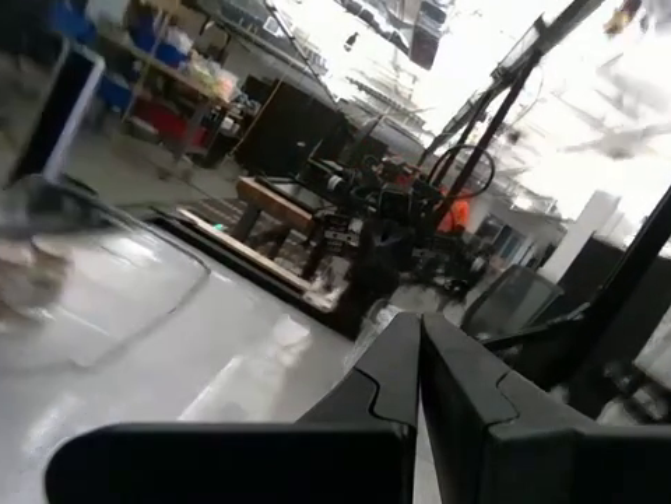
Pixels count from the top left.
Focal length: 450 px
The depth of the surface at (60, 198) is sixty-five centimetres.
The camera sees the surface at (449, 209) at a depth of sixty-eight centimetres.
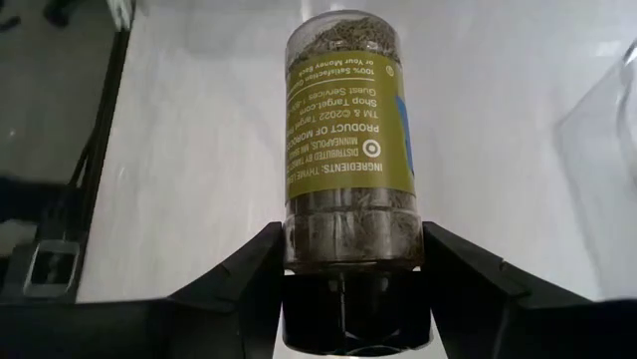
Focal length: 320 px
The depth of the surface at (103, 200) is thirty-six centimetres.
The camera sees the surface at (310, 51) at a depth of ten centimetres.
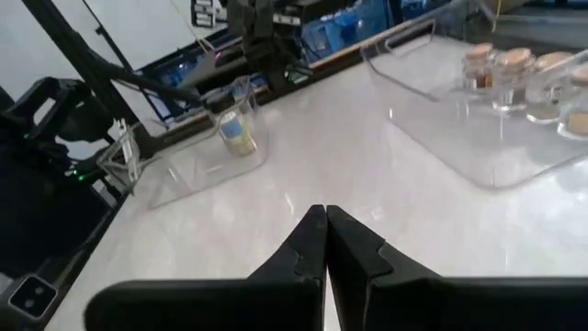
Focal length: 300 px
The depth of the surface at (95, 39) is two hundred fifty-one centimetres.
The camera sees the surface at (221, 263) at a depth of thirty-three centimetres.
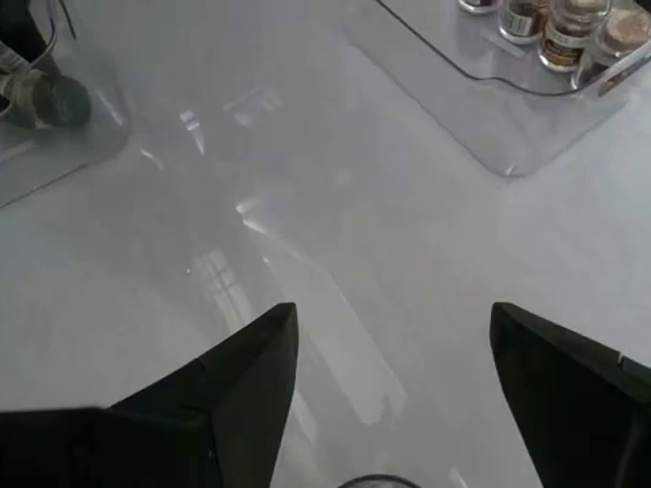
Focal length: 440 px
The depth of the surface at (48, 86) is thirty-nine centimetres.
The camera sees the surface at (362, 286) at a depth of thirty-two centimetres.
